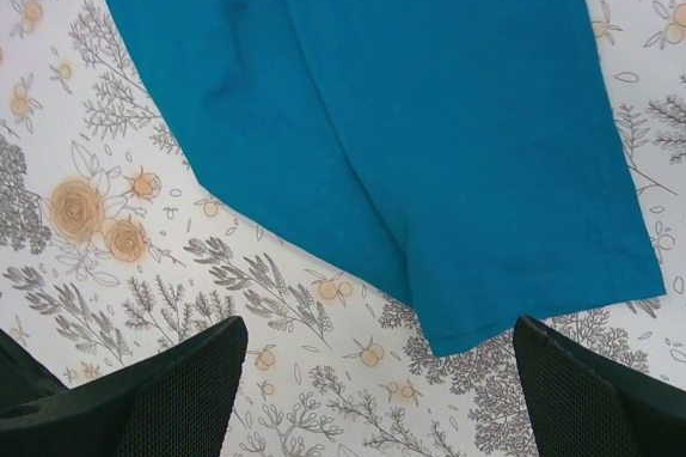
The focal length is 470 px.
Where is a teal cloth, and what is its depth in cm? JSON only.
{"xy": [408, 123], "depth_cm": 26.1}
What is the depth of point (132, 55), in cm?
28.2
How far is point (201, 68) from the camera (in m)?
0.270
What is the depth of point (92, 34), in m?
0.291
